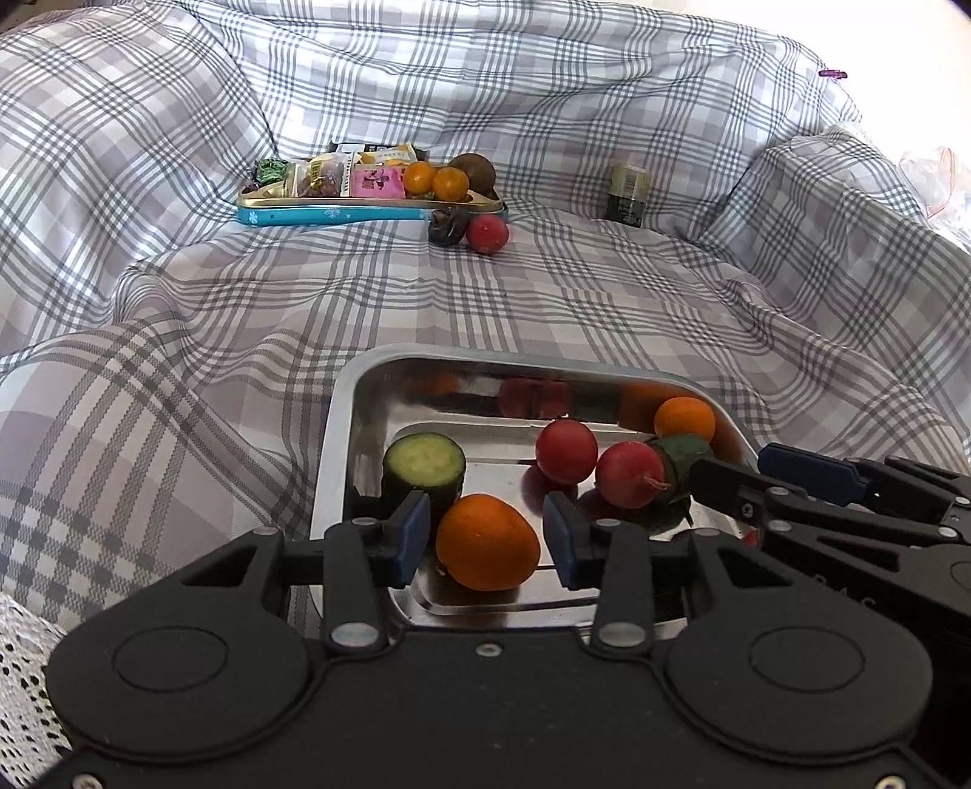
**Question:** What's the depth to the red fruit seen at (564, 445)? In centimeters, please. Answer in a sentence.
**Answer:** From the viewpoint of this photo, the red fruit seen at (564, 445) is 23.2 cm away.

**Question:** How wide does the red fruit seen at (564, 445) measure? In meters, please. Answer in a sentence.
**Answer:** The width across the red fruit seen at (564, 445) works out to 0.034 m.

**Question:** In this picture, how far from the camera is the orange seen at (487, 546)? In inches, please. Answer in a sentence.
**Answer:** The camera is separated from the orange seen at (487, 546) by 6.5 in.

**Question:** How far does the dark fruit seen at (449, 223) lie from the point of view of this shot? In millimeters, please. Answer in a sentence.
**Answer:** The depth of the dark fruit seen at (449, 223) is 412 mm.

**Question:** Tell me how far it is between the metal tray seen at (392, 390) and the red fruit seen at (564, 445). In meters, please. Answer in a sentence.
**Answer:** Measured point to point, the metal tray seen at (392, 390) and the red fruit seen at (564, 445) are 0.098 m apart.

